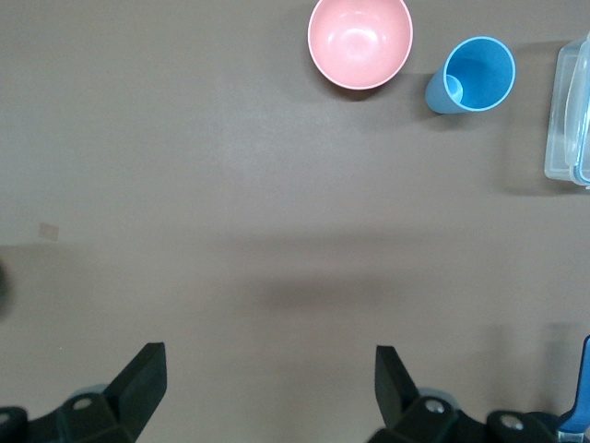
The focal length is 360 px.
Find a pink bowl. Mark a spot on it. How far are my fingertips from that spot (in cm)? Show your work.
Where the fingertips would meet: pixel (273, 353), depth ~ 16.4 cm
Pink bowl: pixel (359, 39), depth ~ 49.8 cm
Ahead = object depth - fingertip depth = 49.8 - 16.4 = 33.4 cm
Right of the fingertips ~ 9.9 cm
Down from the fingertips ~ -31.8 cm
Straight-line distance = sqrt(ahead**2 + right**2 + down**2) = sqrt(33.4**2 + 9.9**2 + (-31.8)**2) = 47.2 cm
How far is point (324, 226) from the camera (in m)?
0.547
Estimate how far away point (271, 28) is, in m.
0.509
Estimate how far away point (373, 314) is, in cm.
56.5
